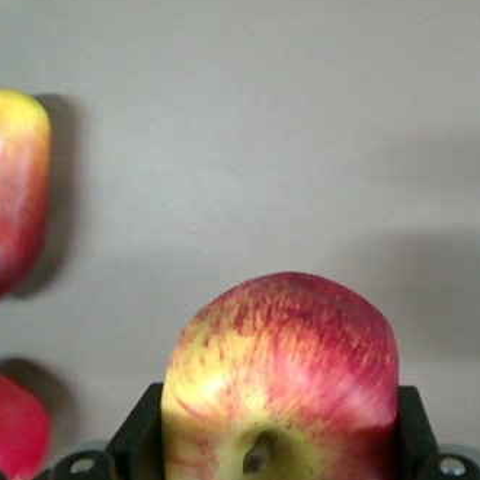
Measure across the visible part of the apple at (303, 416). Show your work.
Real span: about 5.7 cm
Endpoints: (162, 416), (396, 416)
Apparent span = 396 - 162 = 234 px
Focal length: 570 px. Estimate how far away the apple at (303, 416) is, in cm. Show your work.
Depth = focal length * real span / apparent span = 570 * 5.7 / 234 = 13.9 cm
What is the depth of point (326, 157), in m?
0.310
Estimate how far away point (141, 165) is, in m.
0.320
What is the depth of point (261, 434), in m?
0.130
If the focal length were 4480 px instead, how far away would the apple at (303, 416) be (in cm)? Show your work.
Depth = focal length * real span / apparent span = 4480 * 5.7 / 234 = 109.1 cm
